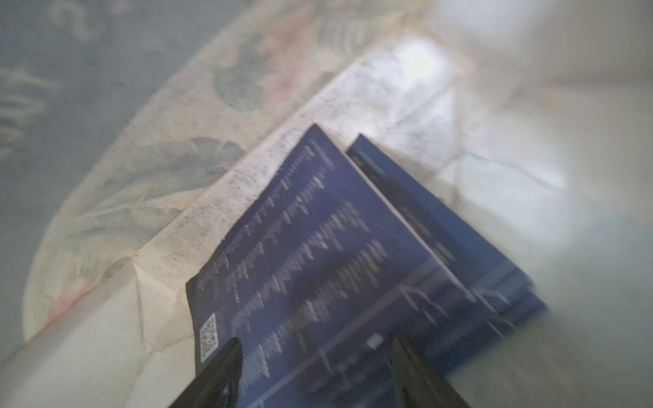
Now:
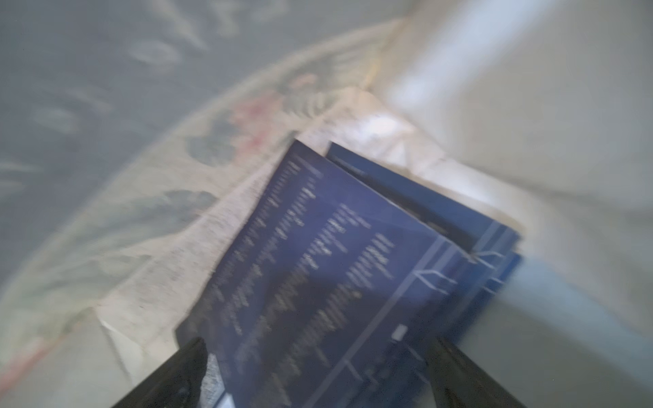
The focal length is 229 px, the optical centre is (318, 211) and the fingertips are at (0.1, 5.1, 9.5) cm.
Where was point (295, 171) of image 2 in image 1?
[310, 156]
